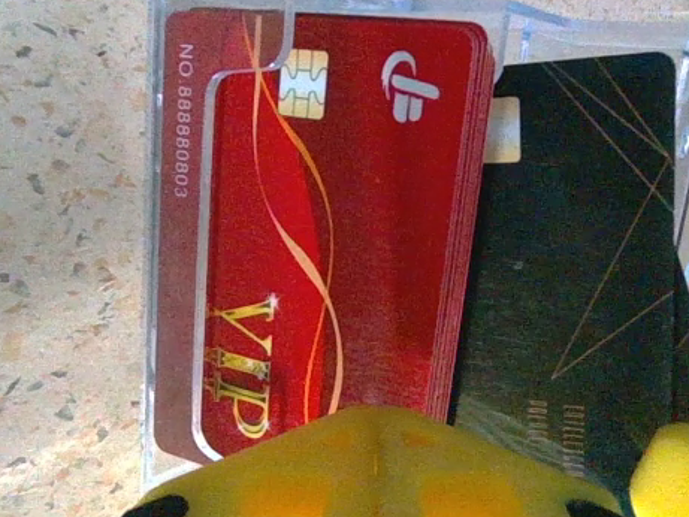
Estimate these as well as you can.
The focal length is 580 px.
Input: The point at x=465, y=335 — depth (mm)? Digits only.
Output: 97
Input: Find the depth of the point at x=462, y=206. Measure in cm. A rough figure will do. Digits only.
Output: 9
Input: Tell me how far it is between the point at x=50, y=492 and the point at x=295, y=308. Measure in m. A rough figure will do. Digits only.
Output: 0.06
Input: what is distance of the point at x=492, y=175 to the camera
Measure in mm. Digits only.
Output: 91
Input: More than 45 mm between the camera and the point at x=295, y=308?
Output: yes
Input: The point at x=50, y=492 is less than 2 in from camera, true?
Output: no
